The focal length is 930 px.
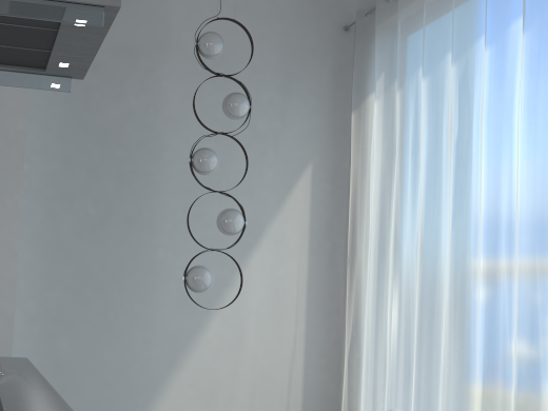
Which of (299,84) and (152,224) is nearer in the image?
(152,224)

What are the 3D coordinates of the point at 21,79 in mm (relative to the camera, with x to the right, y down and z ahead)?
(-991, -495, 3623)

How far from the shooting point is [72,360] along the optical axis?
5.68m

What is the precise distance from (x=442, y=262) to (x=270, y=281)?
1483 millimetres

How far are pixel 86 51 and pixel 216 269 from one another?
9.53 feet

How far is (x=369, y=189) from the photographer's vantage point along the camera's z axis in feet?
19.4

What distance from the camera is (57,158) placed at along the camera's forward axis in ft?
18.9

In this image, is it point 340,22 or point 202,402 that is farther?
point 340,22

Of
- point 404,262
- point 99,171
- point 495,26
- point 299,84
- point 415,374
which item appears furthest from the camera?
point 299,84

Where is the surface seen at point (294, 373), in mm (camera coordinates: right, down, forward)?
(133, 1103, 6123)

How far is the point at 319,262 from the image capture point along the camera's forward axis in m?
6.25

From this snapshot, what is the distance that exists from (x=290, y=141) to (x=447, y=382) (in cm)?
216

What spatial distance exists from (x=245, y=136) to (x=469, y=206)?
6.22ft

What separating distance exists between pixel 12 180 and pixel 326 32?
256 centimetres

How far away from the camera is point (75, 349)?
18.7 ft

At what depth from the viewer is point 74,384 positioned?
18.6ft

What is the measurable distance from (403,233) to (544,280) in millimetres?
1363

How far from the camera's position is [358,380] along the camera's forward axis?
584 cm

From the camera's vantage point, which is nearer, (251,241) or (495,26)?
(495,26)

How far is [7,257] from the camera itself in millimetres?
4787

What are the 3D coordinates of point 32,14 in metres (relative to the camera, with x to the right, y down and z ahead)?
(-0.71, -0.56, 2.73)

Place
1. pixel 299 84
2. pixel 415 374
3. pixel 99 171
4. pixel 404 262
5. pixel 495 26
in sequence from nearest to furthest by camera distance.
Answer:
pixel 495 26 < pixel 415 374 < pixel 404 262 < pixel 99 171 < pixel 299 84

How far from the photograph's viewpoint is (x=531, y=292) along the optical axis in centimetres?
410
